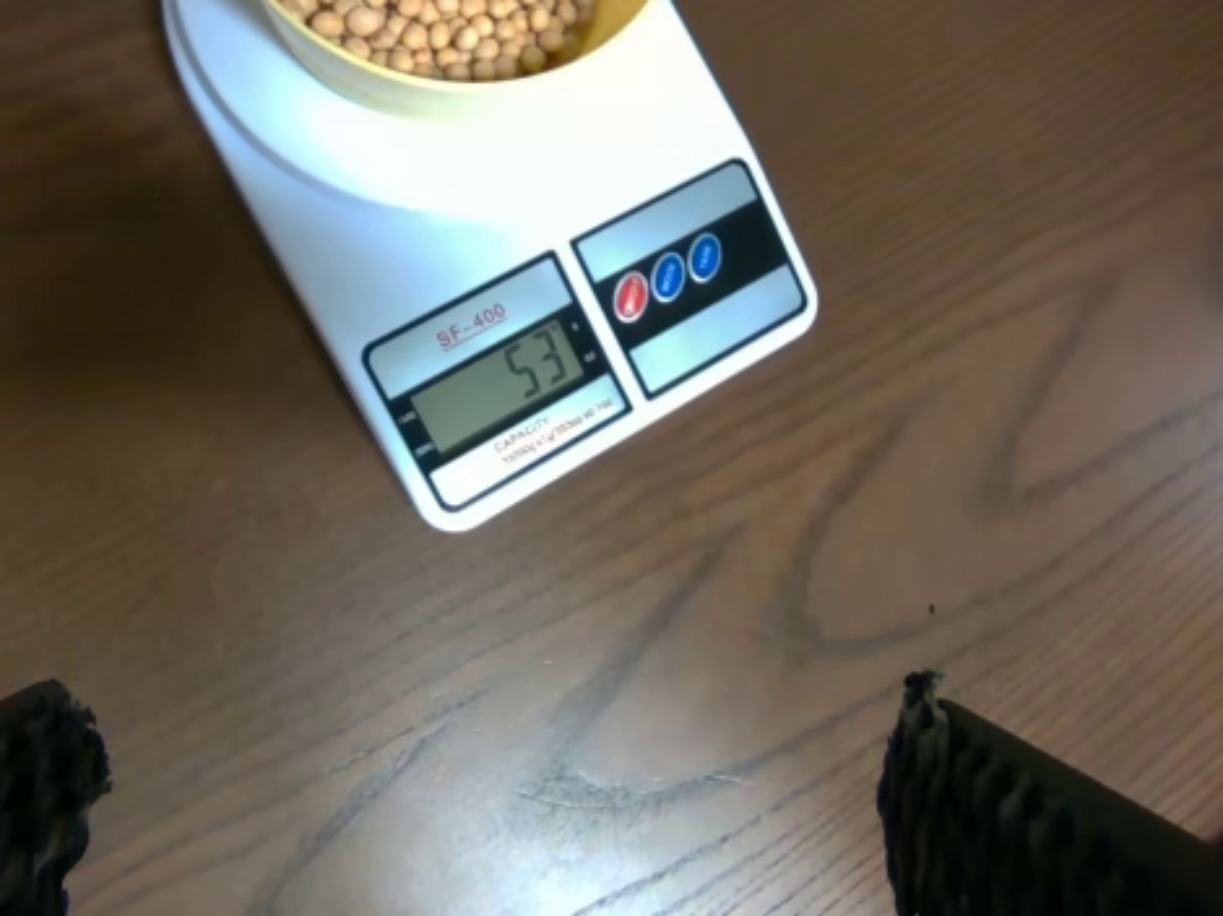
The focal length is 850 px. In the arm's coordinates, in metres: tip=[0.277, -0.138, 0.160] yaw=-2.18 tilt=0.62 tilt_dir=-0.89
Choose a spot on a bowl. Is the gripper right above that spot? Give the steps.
Bowl: pixel (391, 92)
Where the gripper would land: (387, 633)
Gap right in the image ≈ -0.009 m
Gap up in the image ≈ 0.132 m
Image right, in the arm's axes = (cos(yaw), sin(yaw)) = (cos(-2.18), sin(-2.18)) = (-0.572, -0.820)
Image up, in the arm's axes = (-sin(yaw), cos(yaw)) = (0.820, -0.572)
Move = gap right * image right + gap up * image up = -0.009 * (-0.572, -0.820) + 0.132 * (0.820, -0.572) = (0.113, -0.068) m
Goal = tip + move = (0.277, -0.138) + (0.113, -0.068) = (0.390, -0.206) m
Distance to move = sqrt(0.113^2 + (-0.068)^2) = 0.132 m
Lined up (within 0.02 m)? 0.132 >= 0.02, so no
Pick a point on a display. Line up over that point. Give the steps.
Display: pixel (529, 368)
Where the gripper would land: (387, 633)
Gap right in the image ≈ 0.039 m
Gap up in the image ≈ 0.079 m
Image right, in the arm's axes = (cos(yaw), sin(yaw)) = (cos(-2.18), sin(-2.18)) = (-0.572, -0.820)
Image up, in the arm's axes = (-sin(yaw), cos(yaw)) = (0.820, -0.572)
Move = gap right * image right + gap up * image up = 0.039 * (-0.572, -0.820) + 0.079 * (0.820, -0.572) = (0.042, -0.077) m
Goal = tip + move = (0.277, -0.138) + (0.042, -0.077) = (0.319, -0.215) m
Distance to move = sqrt(0.042^2 + (-0.077)^2) = 0.088 m
Lined up already (within 0.02 m)? 0.088 >= 0.02, so no
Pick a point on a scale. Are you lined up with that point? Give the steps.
Scale: pixel (547, 269)
Where the gripper would land: (387, 633)
Gap right in the image ≈ 0.042 m
Gap up in the image ≈ 0.109 m
Image right, in the arm's axes = (cos(yaw), sin(yaw)) = (cos(-2.18), sin(-2.18)) = (-0.572, -0.820)
Image up, in the arm's axes = (-sin(yaw), cos(yaw)) = (0.820, -0.572)
Move = gap right * image right + gap up * image up = 0.042 * (-0.572, -0.820) + 0.109 * (0.820, -0.572) = (0.065, -0.097) m
Goal = tip + move = (0.277, -0.138) + (0.065, -0.097) = (0.342, -0.235) m
Distance to move = sqrt(0.065^2 + (-0.097)^2) = 0.117 m
Lined up (within 0.02 m)? 0.117 >= 0.02, so no
